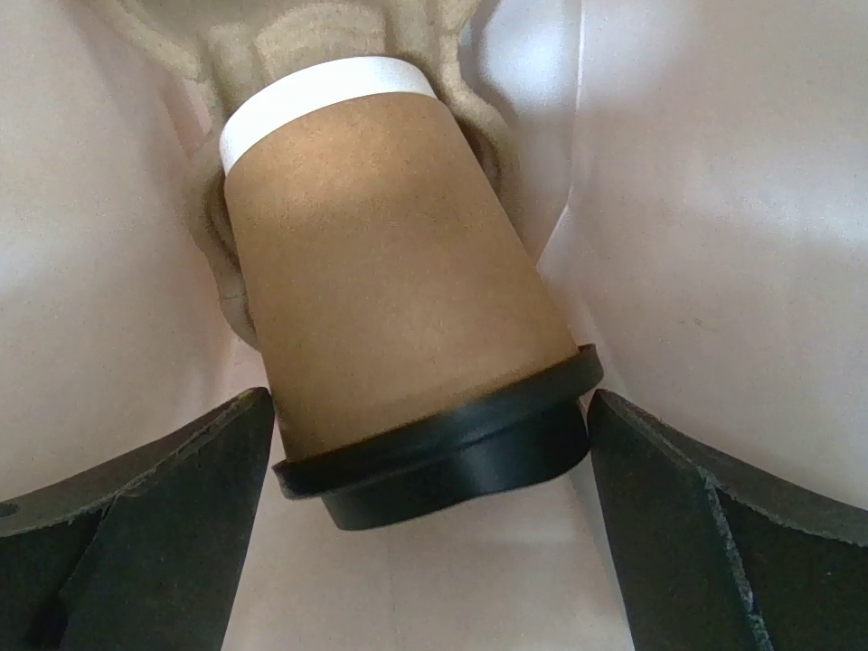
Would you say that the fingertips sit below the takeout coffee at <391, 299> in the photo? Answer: yes
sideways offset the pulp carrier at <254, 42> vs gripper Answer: 4.7 centimeters to the left
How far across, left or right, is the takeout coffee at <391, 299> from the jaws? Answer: 0.8 centimeters to the left
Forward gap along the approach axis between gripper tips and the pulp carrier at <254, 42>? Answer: 7.5 centimeters
